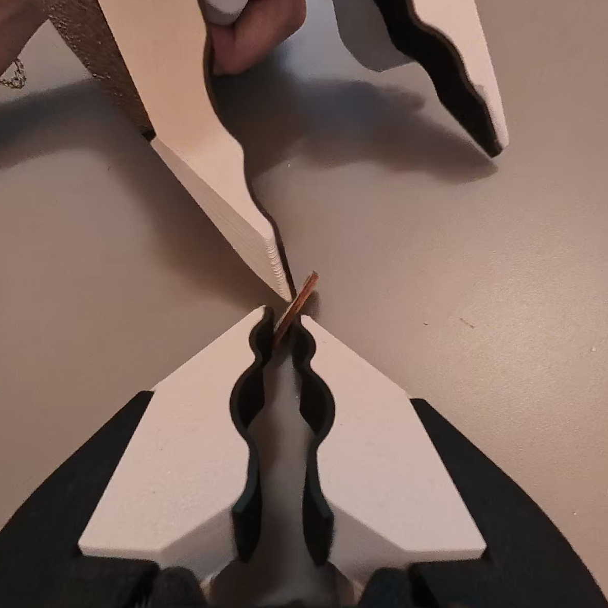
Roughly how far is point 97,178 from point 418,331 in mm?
181

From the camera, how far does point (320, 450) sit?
0.254 ft

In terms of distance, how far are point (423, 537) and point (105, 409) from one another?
0.15 metres

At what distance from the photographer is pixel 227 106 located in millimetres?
212

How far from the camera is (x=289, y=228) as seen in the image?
0.17 m

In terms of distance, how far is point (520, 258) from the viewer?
0.14 m

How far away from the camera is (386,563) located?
6.0cm

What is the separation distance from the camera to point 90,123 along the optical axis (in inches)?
9.40

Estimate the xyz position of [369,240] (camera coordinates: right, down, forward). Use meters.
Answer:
(0.024, -0.022, 0.162)

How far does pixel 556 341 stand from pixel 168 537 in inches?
4.86

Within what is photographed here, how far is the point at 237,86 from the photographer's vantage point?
21.5 cm

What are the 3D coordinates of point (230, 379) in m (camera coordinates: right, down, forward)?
(-0.017, 0.019, 0.096)

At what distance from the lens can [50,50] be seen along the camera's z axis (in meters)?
0.28

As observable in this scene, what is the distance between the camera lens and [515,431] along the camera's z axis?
0.406 ft

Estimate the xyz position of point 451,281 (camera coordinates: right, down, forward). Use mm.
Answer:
(50, -6, 148)

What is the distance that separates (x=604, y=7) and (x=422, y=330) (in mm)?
138
